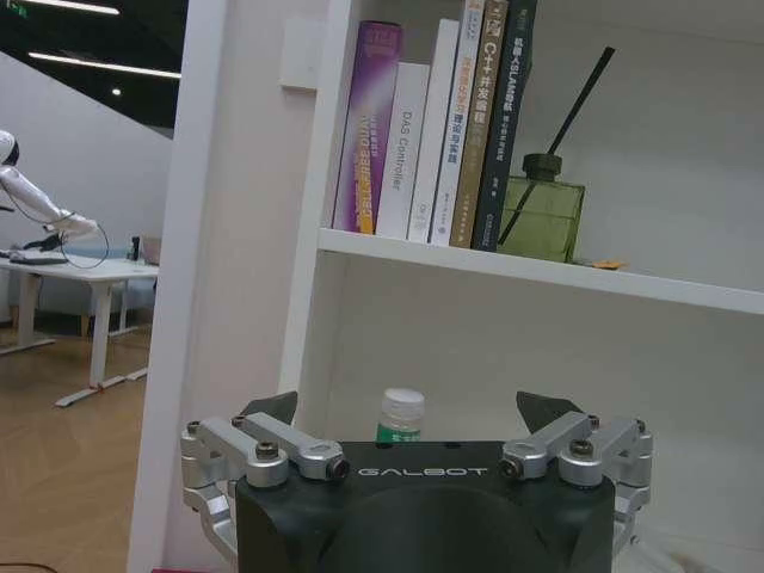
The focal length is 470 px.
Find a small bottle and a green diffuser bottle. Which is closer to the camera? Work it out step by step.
Small bottle: pixel (401, 417), depth: about 43.1 cm
Green diffuser bottle: pixel (542, 205), depth: about 50.3 cm
Compare the depths: 43.1 < 50.3
Closer to the camera: small bottle
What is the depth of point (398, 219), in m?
0.454
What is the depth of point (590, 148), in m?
0.617
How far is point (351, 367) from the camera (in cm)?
65.4
